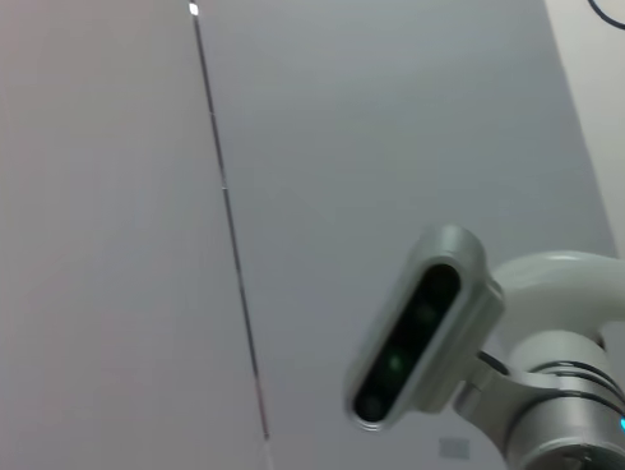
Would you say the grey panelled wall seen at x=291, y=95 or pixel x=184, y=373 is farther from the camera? the grey panelled wall seen at x=291, y=95
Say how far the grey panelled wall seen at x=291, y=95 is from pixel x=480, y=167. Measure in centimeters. approx. 24.5 centimeters
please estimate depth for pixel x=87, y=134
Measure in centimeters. approx. 69.8 centimeters
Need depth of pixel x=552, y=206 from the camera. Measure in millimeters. approx. 811 millimeters
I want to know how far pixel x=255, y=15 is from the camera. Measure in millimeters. approx. 963 millimeters
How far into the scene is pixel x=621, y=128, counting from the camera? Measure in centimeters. approx. 252.3 centimeters
